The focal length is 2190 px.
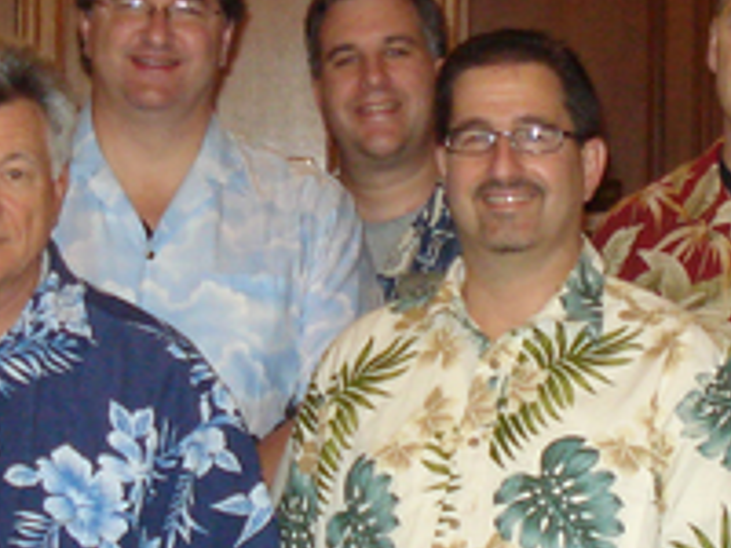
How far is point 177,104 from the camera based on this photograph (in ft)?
9.84

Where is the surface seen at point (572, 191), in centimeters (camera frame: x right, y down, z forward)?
(23, -9, 240)

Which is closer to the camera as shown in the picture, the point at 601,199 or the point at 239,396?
the point at 239,396

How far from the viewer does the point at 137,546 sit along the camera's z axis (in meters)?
2.30

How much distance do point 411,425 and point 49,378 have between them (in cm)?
39

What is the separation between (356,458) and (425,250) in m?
0.79

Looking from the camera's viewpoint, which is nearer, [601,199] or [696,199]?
[696,199]

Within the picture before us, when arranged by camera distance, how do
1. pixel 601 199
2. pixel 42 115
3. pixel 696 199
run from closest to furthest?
pixel 42 115 → pixel 696 199 → pixel 601 199

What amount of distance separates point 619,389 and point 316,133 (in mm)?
2764

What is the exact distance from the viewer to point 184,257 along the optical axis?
9.70ft

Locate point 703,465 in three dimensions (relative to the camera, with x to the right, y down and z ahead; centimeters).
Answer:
(35, 20, 228)

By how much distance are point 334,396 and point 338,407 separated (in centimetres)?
2

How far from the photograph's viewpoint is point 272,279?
9.68ft

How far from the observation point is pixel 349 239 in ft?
9.94

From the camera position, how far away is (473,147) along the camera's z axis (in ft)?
7.87

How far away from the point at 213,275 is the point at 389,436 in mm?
628

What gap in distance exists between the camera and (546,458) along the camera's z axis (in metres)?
2.31

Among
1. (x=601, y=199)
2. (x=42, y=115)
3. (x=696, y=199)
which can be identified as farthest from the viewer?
(x=601, y=199)

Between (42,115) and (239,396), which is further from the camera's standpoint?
(239,396)

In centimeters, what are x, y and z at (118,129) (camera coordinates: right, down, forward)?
(-35, -20, 305)

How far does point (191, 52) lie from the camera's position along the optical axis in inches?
119

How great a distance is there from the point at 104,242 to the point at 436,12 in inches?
31.2

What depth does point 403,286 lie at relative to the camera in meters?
2.55
